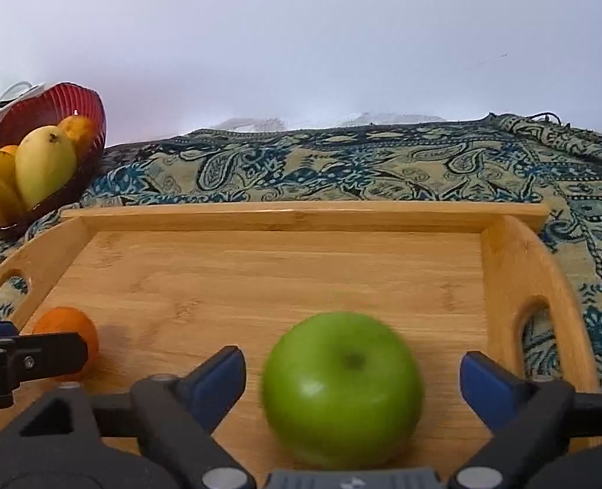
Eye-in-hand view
[INFO] which farther the spot at [288, 268] vs the spot at [324, 84]: spot at [324, 84]
[INFO] which farther the spot at [583, 174] vs the spot at [224, 336]: spot at [583, 174]
[INFO] which farther the spot at [358, 30] vs the spot at [175, 295]: spot at [358, 30]
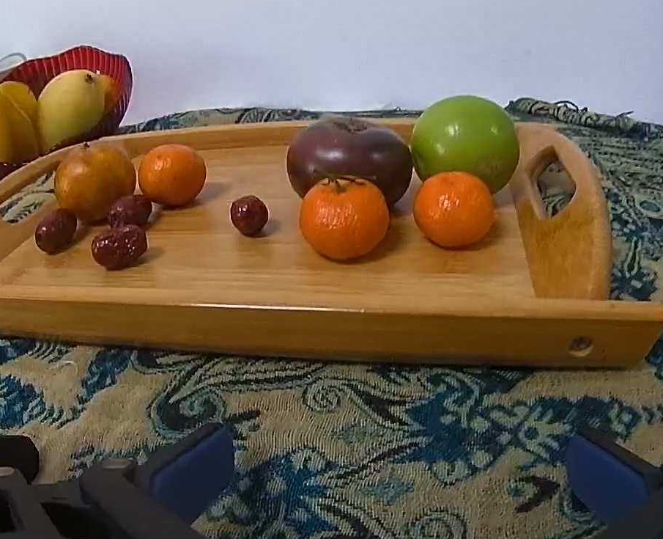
[INFO] which farther the spot at [154, 24] vs the spot at [293, 450]: spot at [154, 24]
[INFO] which farther the spot at [486, 174] vs the spot at [337, 36]: spot at [337, 36]
[INFO] which farther the spot at [474, 38] vs the spot at [212, 198]: spot at [474, 38]
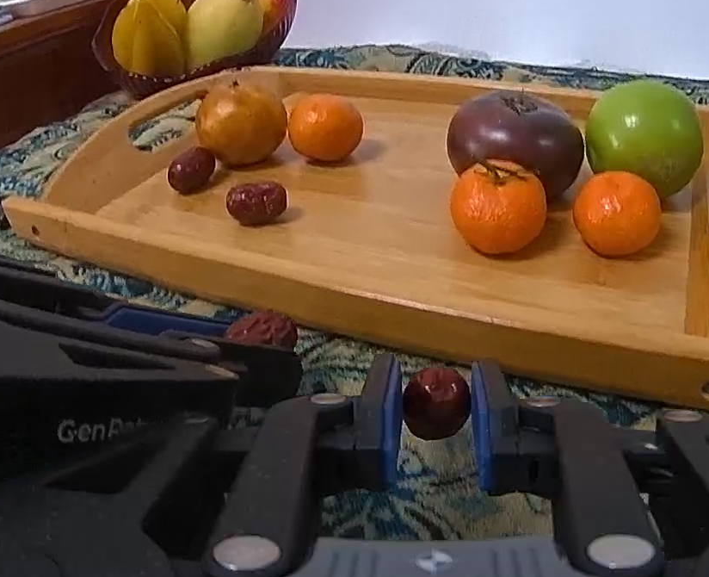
[INFO] which farther the spot at [385, 133] vs the spot at [601, 474]: spot at [385, 133]
[INFO] which farther the spot at [642, 224] vs the spot at [453, 505]: spot at [642, 224]
[INFO] which farther the spot at [7, 436] vs the spot at [264, 388]: spot at [264, 388]
